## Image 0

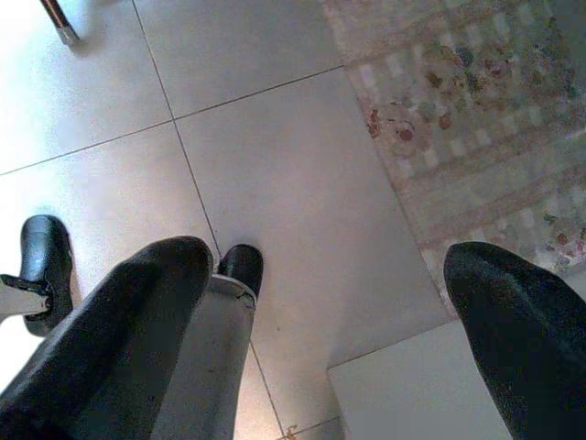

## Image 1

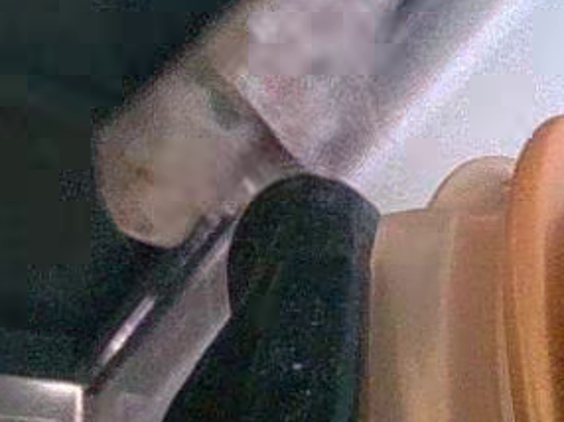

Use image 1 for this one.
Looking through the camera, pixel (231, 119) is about 0.575 metres away.
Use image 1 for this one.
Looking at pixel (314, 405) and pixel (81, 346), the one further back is pixel (81, 346).
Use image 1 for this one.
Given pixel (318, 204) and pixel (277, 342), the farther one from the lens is pixel (318, 204).
